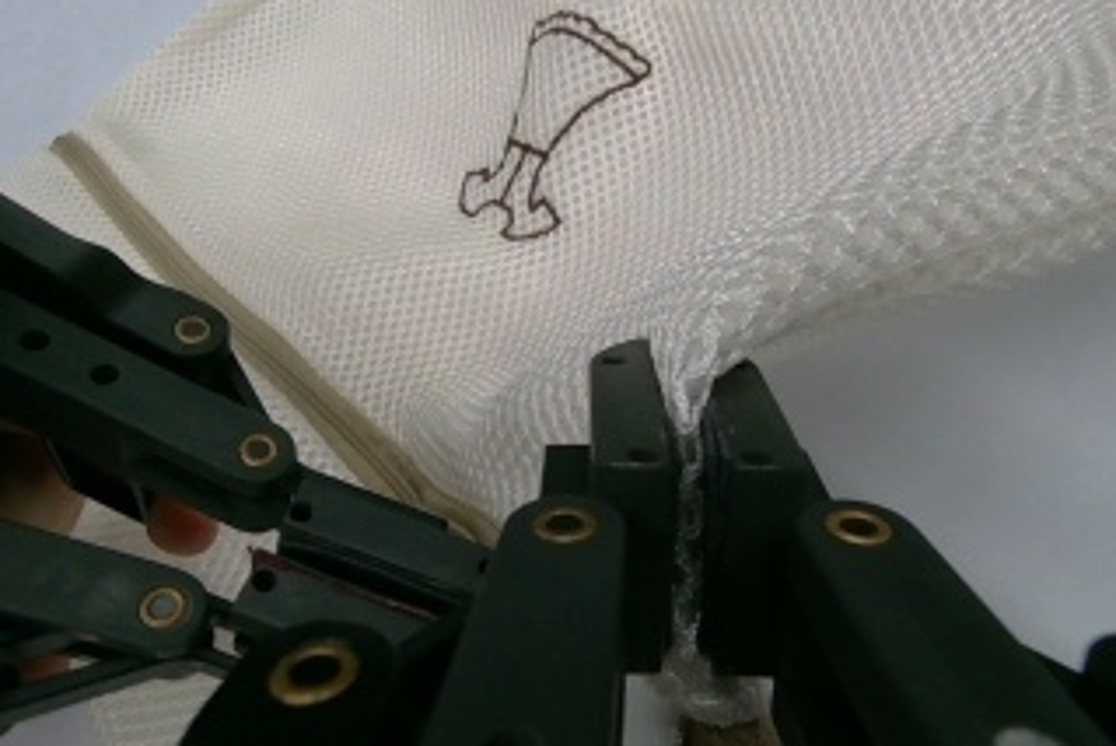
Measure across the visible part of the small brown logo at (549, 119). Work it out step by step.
True span: about 7.3 cm
Endpoints: (494, 211), (605, 28)
Span in the image = sqrt((605 - 494)^2 + (211 - 28)^2) = 214 px
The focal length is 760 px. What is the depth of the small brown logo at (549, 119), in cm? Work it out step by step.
Distance = focal length * true span / span in the image = 760 * 7.3 / 214 = 25.9 cm
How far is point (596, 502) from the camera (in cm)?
7.8
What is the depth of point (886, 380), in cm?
19.8
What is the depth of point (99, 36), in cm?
35.6
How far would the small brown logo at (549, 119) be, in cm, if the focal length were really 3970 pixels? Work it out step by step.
Distance = focal length * true span / span in the image = 3970 * 7.3 / 214 = 135.4 cm
